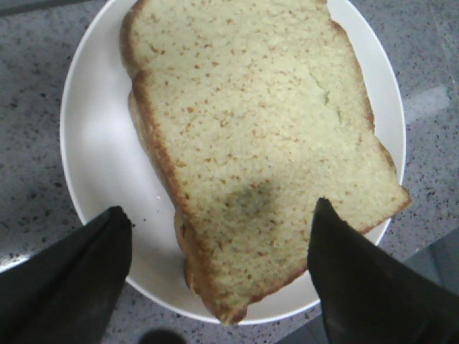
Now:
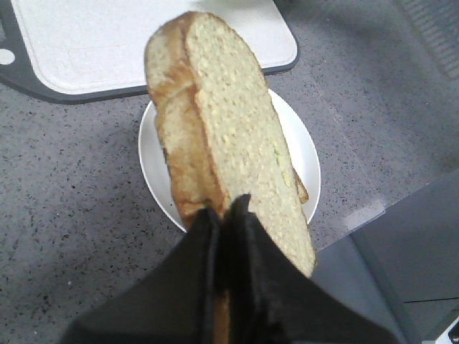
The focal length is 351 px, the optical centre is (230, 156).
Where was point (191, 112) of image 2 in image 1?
moved
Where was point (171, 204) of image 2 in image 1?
[136, 224]
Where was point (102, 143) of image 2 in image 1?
[6, 109]
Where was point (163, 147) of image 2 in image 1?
moved
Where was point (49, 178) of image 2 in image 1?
out of view
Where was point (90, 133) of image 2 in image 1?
out of view
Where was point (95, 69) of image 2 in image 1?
out of view
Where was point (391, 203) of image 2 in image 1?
out of view
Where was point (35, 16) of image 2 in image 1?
out of view
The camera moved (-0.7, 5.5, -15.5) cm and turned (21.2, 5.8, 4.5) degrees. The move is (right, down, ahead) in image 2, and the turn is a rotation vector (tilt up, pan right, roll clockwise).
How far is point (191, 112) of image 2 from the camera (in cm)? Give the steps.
In image 1: it moved, so can't triangulate
Estimated depth ≈ 12.1 cm
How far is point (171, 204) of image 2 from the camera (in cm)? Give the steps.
In image 1: (136, 224)
Lens distortion: small
With the camera's turn undone = (136, 224) rotated by (-21.2, -5.8, -4.5) degrees = (89, 393)
Parallax in y = 393 - 204 = 189 px
Pixels from centre = 393 - 156 = 237 px
Depth = (focal length × move down - pixels from centre × move ahead) / parallax = (351 × 5.5 - 237 × (-15.5)) / 189 = (1930.5 - (-3673.5)) / 189 = 5604 / 189 = 29.7 cm
